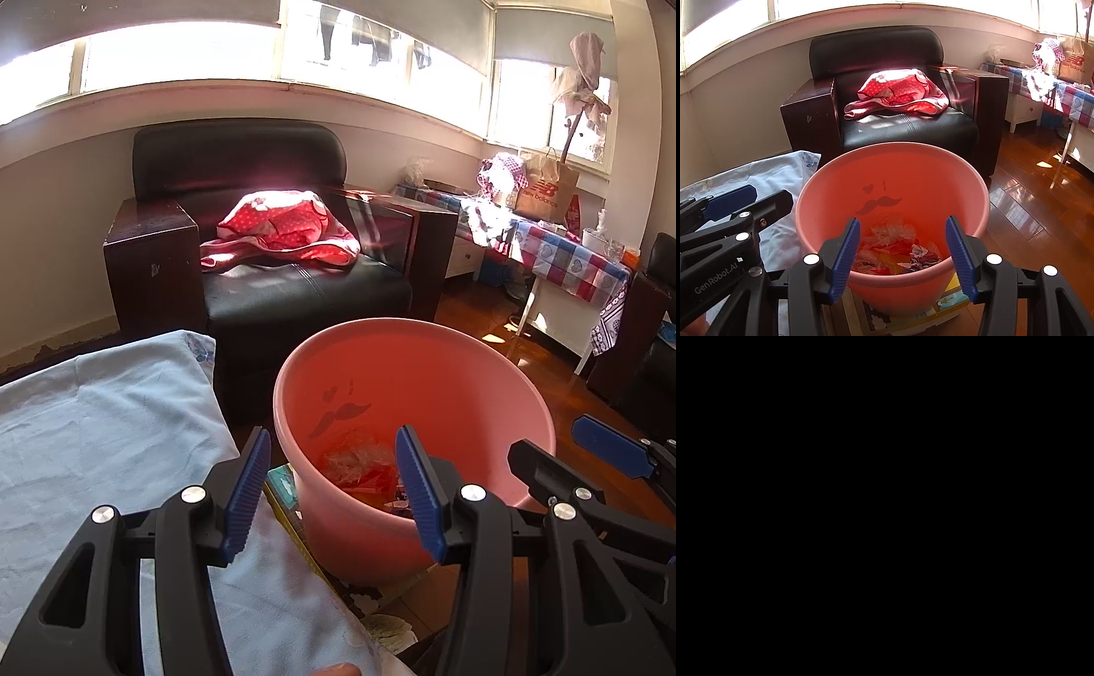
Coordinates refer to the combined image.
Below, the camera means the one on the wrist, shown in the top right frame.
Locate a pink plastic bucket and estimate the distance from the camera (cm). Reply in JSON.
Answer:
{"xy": [823, 182], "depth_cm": 27.6}

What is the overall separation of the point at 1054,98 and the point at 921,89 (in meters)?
0.890

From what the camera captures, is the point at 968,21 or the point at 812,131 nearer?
the point at 812,131

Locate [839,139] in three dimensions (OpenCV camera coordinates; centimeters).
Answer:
(-16.6, -9.6, 68.3)

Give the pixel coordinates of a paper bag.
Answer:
[1076, 61]

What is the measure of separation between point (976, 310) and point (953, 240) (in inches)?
23.73

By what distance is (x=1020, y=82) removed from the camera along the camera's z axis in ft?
3.686

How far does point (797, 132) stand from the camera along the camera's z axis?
63.0 cm

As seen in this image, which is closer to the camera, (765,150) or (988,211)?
(988,211)

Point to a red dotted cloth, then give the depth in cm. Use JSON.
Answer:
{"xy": [899, 91], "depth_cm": 90.5}

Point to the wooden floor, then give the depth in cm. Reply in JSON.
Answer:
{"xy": [1048, 215], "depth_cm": 70.5}

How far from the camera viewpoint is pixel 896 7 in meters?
0.995

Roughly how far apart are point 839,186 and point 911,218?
150 millimetres

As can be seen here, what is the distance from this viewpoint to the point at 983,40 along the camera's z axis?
1308mm

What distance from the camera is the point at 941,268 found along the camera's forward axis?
0.139 m

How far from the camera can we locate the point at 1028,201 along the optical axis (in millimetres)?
803

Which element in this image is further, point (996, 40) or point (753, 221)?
point (996, 40)

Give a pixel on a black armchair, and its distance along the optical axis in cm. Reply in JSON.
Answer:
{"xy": [876, 52], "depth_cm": 101.8}

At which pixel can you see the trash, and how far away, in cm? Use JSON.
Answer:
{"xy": [899, 248], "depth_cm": 34.0}

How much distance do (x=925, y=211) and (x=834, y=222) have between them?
0.154 meters

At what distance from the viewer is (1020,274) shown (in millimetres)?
64

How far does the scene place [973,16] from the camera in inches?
44.55

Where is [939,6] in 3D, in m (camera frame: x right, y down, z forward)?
(0.342, -1.144, 1.046)
